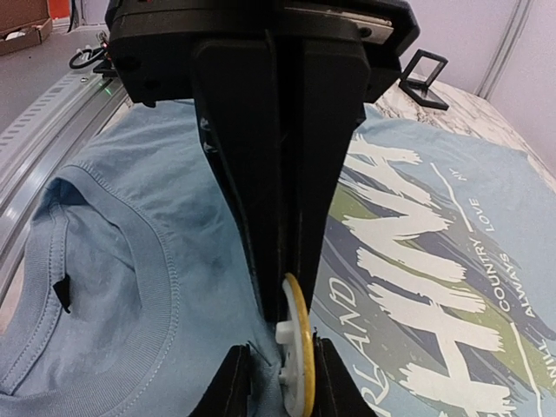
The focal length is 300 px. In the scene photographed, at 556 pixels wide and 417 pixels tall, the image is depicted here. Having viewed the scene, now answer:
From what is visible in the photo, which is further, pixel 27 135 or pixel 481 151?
pixel 481 151

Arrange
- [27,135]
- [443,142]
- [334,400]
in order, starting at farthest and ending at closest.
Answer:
1. [443,142]
2. [27,135]
3. [334,400]

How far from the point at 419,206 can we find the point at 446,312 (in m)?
0.10

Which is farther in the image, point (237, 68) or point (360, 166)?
point (360, 166)

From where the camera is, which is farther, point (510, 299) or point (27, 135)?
point (27, 135)

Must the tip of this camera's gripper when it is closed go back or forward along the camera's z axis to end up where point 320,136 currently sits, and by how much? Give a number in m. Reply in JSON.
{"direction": "back", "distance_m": 0.019}

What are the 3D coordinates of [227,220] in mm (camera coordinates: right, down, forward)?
(-28, 9, 188)

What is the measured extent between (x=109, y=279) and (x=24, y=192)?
0.406 feet

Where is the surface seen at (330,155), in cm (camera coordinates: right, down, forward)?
(1.5, -1.3, 7.6)

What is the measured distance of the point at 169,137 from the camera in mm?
239

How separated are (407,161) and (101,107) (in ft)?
1.07

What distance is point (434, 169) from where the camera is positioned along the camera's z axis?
0.28 m

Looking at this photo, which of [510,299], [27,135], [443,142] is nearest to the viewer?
[510,299]

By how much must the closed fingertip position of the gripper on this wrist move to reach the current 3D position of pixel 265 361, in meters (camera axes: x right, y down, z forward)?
(-0.004, 0.018, 0.029)

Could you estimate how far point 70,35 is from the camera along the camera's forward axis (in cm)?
45.8

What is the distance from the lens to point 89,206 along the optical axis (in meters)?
0.17

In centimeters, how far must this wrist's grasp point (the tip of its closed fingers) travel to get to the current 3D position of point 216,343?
5.0

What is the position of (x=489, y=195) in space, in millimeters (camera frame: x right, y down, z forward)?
(245, -12, 275)

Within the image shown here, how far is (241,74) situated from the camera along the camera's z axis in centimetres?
6.8

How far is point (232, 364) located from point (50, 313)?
11.7 cm

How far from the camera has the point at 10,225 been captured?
158 mm

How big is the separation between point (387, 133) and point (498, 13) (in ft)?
1.95

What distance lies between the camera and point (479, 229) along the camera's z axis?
23.2cm

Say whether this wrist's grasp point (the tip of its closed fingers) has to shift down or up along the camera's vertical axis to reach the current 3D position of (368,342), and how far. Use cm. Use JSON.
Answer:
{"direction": "down", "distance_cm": 2.2}

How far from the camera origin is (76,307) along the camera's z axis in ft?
0.43

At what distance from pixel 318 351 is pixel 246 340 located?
0.193 ft

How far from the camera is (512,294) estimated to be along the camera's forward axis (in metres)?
0.19
